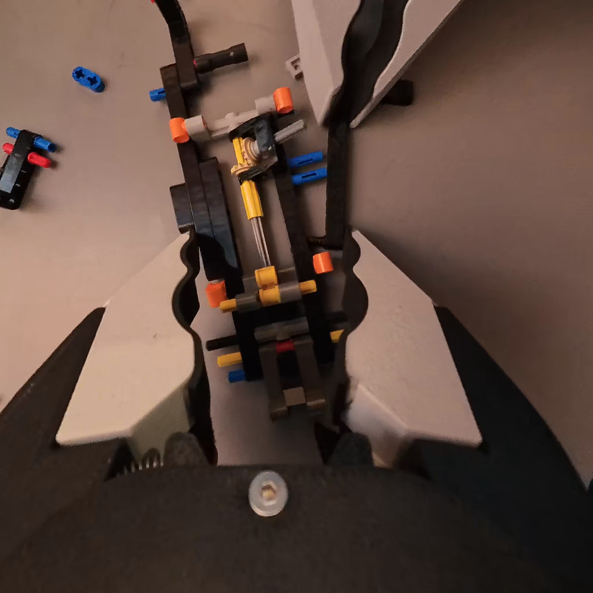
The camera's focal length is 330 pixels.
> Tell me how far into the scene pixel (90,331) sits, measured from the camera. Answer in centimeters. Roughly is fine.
8
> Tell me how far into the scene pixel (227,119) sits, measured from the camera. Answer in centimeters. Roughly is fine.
14
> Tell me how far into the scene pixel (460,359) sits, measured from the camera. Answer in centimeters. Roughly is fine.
8
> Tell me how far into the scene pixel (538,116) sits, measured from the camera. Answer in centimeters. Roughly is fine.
15
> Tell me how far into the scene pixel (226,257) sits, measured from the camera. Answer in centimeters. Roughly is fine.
14
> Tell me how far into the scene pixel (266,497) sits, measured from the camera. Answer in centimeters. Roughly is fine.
6
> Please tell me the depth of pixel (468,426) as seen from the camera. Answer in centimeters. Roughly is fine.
7
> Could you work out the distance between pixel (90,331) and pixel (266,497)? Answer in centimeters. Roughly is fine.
6
